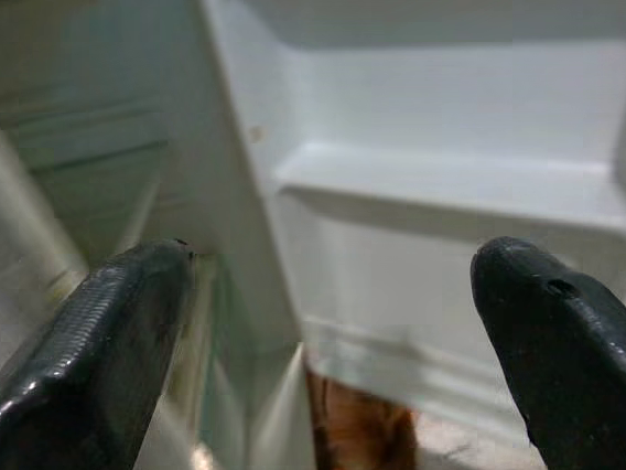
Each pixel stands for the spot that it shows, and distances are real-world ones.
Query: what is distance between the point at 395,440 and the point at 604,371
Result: 79.9cm
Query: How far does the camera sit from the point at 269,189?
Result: 48.6cm
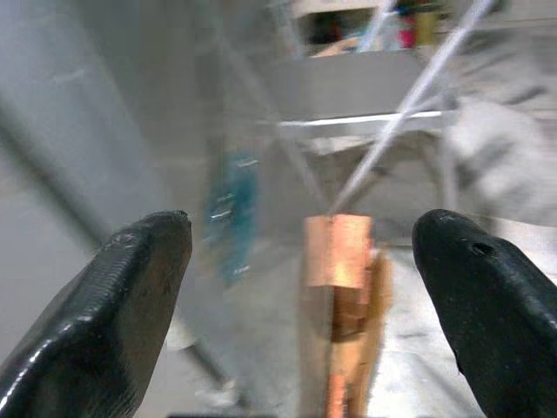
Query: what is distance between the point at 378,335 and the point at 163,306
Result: 75.2cm
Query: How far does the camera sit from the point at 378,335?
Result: 75.4cm
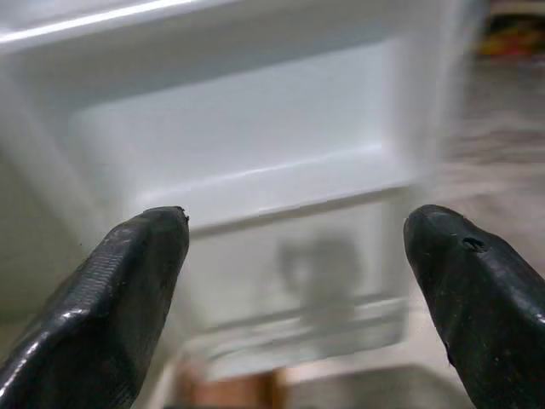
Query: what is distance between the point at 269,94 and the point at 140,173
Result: 16.3cm
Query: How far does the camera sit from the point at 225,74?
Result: 32.0cm
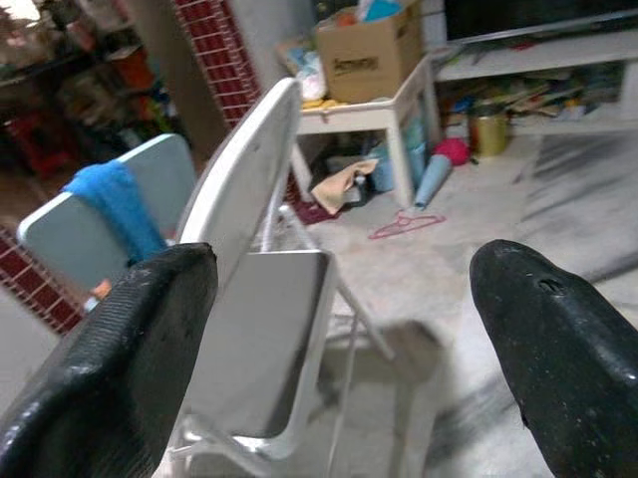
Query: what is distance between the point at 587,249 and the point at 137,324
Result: 118.1cm
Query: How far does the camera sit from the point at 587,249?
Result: 102.0cm
